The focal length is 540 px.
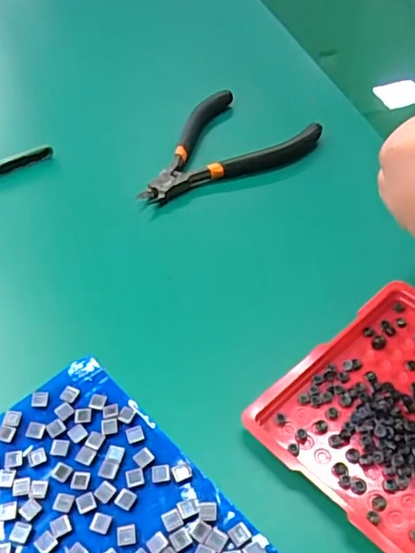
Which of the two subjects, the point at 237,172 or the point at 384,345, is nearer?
the point at 384,345

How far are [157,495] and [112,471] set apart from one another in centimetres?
1.9

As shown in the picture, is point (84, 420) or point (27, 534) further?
point (84, 420)

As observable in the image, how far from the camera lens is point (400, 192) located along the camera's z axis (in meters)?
0.169

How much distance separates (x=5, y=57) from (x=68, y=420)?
1.271 m

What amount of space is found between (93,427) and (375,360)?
0.382 ft

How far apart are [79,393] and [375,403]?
11.7cm

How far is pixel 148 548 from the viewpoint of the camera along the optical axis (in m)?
0.172

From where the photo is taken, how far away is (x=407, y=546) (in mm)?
169

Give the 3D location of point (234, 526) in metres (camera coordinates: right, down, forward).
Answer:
(0.009, 0.084, 0.175)

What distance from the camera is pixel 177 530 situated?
17.5 cm

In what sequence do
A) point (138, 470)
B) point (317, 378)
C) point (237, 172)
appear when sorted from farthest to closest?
point (237, 172)
point (317, 378)
point (138, 470)

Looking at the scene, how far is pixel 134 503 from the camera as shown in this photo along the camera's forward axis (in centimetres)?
18.4

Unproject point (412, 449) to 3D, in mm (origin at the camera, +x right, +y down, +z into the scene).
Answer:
(74, 63, 188)

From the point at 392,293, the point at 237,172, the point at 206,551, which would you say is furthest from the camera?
the point at 237,172

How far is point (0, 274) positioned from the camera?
0.366 meters

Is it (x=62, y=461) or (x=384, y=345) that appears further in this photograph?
(x=384, y=345)

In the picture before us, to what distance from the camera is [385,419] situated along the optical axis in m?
0.196

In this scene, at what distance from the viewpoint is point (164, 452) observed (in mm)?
198

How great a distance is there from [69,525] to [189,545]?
1.66 inches

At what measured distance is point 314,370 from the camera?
214 mm

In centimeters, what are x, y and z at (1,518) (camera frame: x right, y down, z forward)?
(-7.2, 8.5, 18.4)

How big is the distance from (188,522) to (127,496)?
0.024 meters
